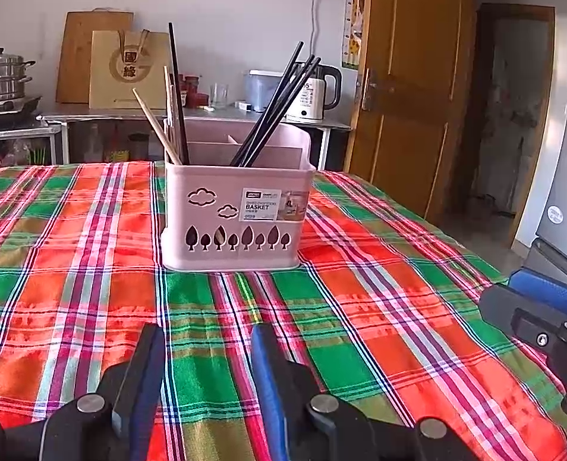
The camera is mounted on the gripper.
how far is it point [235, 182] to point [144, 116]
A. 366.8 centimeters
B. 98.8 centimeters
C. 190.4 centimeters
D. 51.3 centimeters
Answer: B
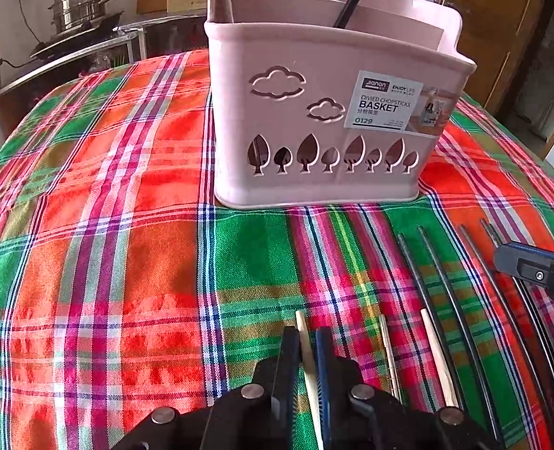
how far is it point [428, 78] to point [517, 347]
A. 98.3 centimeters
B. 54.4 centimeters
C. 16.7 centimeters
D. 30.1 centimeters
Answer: C
